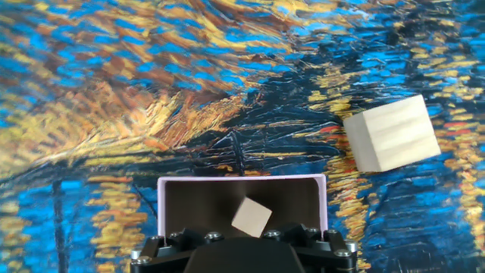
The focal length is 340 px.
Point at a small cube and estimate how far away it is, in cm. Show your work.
Position in the image: (250, 221)
Endpoints: (244, 232), (258, 203)
Apparent size = √((258 − 244)² + (232 − 203)²) = 32 px
Real size ≈ 3.2 cm
Depth = focal length × real size ÷ apparent size = 340 × 3.2 ÷ 32 = 34.0 cm
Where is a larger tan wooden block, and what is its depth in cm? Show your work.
Position in the image: (392, 141)
Endpoints: (382, 106), (400, 165)
Apparent size = √((400 − 382)² + (165 − 106)²) = 62 px
Real size ≈ 5.8 cm
Depth = focal length × real size ÷ apparent size = 340 × 5.8 ÷ 62 = 31.8 cm
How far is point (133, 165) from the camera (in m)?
0.363
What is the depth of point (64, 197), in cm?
35.9
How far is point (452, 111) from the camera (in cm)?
38.5
